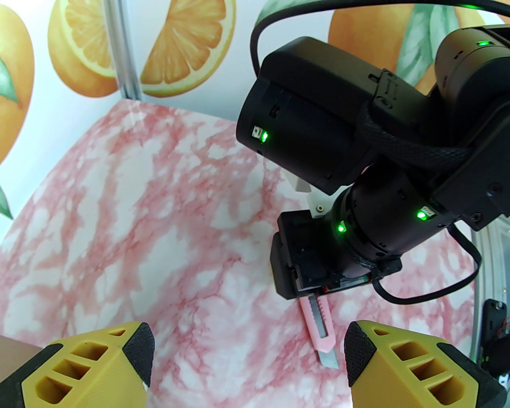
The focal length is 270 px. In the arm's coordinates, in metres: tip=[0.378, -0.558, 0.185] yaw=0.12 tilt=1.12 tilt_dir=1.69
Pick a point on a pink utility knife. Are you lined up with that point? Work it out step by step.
Pink utility knife: at (316, 308)
Spot straight below the gripper: (234, 360)
Offset right in the image: about 0.084 m
Offset up in the image: about 0.049 m
Image right, in the arm's axes = (cos(yaw), sin(yaw)) = (cos(0.12), sin(0.12)) = (0.993, 0.120)
Image up, in the arm's axes = (-sin(yaw), cos(yaw)) = (-0.120, 0.993)
Move = offset right * image right + offset up * image up = 0.084 * (0.993, 0.120) + 0.049 * (-0.120, 0.993) = (0.078, 0.059) m
New position = tip + move = (0.378, -0.558) + (0.078, 0.059) = (0.456, -0.499) m
Distance to move = sqrt(0.078^2 + 0.059^2) = 0.098 m
Lined up (within 0.02 m)? 0.098 >= 0.02, so no
